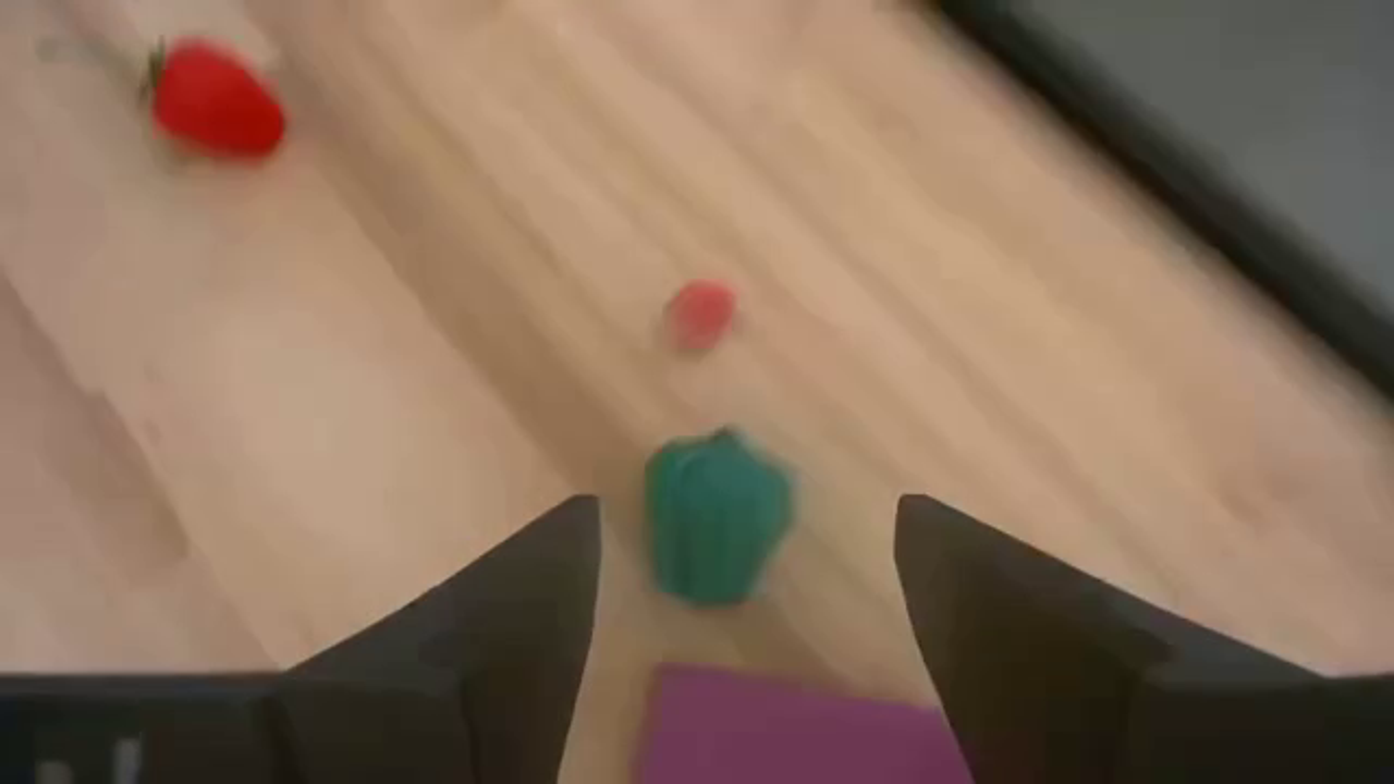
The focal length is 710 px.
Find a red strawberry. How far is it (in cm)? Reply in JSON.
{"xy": [221, 112], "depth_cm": 26.7}
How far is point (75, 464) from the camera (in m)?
0.244
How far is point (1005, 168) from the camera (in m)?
0.315
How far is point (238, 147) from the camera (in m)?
0.278
